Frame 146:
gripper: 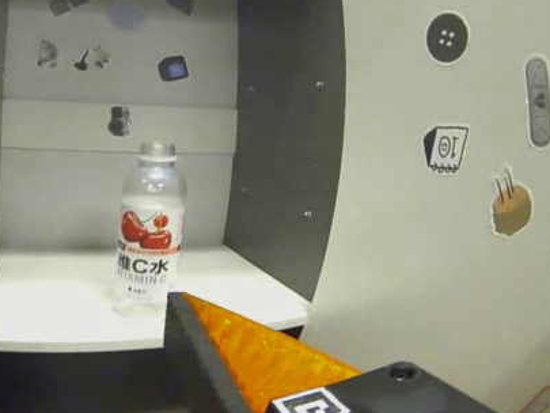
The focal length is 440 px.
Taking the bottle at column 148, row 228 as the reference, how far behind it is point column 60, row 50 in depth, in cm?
11.9 cm
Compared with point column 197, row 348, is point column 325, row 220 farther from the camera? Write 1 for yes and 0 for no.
1
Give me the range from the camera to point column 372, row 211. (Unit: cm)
42.6 cm
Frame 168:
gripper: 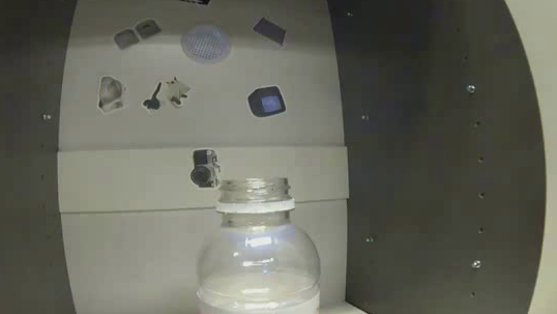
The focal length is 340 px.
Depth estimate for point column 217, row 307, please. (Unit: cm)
14.6 cm
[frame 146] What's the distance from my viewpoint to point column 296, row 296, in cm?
54.8 cm
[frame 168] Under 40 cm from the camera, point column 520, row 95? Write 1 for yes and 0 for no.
1
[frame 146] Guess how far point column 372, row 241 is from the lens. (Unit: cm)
42.5 cm
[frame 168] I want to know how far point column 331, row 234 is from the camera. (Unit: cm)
44.5 cm
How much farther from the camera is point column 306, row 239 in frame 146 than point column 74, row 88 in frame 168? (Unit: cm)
20.0 cm
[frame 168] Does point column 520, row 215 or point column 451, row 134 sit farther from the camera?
Point column 451, row 134
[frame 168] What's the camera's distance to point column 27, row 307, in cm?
18.7 cm
